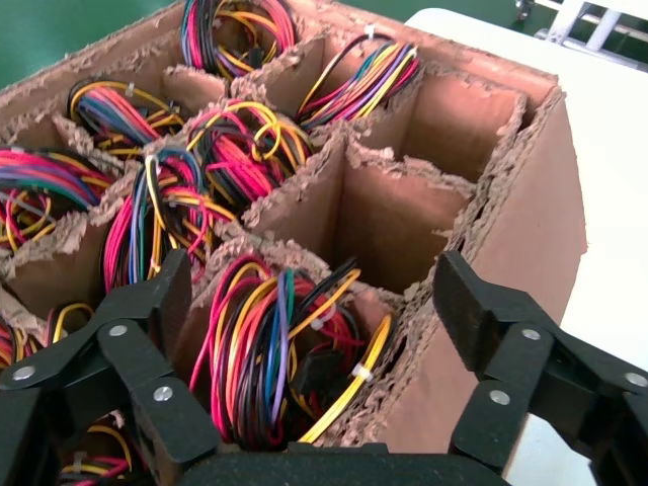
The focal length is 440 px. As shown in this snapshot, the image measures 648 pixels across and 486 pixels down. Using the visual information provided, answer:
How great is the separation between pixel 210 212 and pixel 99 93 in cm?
11.0

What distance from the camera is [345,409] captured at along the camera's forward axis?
0.502ft

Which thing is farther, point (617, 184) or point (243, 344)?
point (617, 184)

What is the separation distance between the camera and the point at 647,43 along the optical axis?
1968 mm

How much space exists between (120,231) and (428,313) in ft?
0.493

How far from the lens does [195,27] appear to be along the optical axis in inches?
12.06

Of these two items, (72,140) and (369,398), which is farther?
(72,140)

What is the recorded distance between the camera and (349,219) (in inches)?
11.57

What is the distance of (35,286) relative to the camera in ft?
0.655

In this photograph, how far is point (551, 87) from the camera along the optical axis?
0.280m

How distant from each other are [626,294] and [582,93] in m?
0.411

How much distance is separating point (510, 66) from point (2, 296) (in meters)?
0.312

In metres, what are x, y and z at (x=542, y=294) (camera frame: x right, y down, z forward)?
(0.130, 0.031, 0.273)

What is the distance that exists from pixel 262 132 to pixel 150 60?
5.73 inches

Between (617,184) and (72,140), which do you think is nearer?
(72,140)

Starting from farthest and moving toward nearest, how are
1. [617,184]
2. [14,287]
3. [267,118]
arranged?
1. [617,184]
2. [267,118]
3. [14,287]

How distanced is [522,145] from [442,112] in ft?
0.295

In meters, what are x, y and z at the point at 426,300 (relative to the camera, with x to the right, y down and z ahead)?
(0.042, 0.024, 0.185)

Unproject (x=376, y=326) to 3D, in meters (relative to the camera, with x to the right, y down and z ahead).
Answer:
(0.023, 0.038, 0.201)

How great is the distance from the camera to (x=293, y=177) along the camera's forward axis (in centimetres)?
23.7

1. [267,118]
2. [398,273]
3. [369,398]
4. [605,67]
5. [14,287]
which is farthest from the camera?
[605,67]

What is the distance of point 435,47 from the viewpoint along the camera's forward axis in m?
0.304

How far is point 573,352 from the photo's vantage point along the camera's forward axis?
0.112 meters
